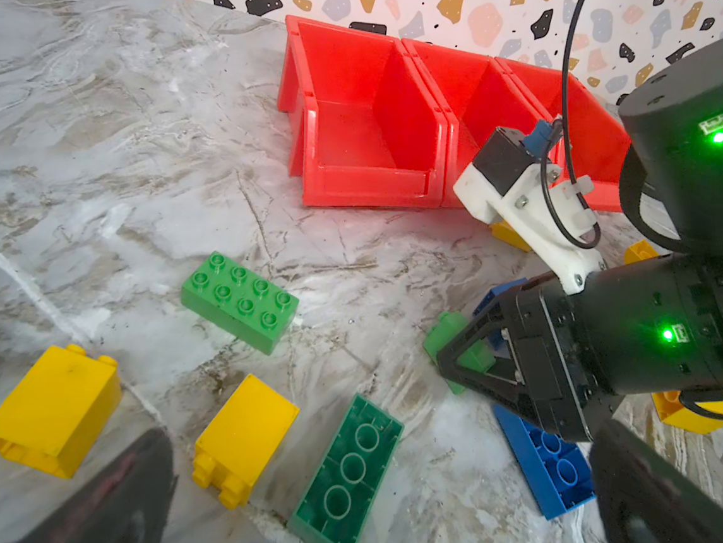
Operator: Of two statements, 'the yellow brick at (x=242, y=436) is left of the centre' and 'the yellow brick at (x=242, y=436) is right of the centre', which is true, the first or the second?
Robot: the first
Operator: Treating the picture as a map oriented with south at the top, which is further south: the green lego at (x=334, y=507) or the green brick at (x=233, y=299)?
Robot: the green brick
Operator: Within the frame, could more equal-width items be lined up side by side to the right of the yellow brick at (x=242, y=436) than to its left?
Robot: yes
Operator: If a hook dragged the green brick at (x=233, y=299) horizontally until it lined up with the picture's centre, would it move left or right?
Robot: right
